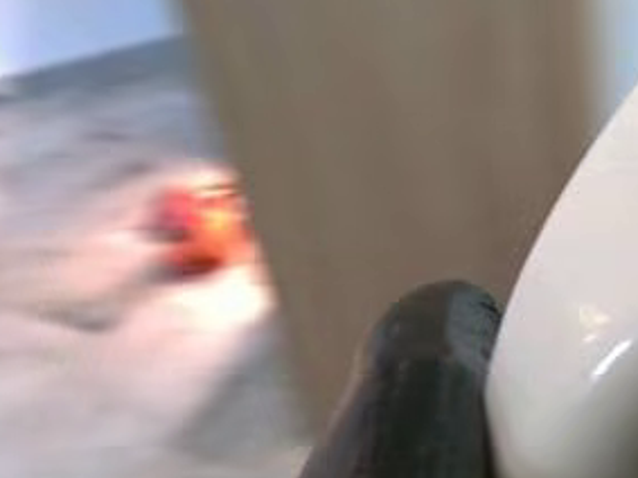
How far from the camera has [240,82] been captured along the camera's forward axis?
3.352 feet

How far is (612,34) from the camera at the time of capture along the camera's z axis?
1.018m

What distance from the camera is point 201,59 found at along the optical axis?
1.009m

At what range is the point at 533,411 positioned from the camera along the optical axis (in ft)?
0.198

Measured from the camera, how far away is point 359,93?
1.045 meters

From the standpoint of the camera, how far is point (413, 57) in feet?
3.396

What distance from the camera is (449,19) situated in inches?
40.26

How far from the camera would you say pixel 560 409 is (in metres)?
0.058
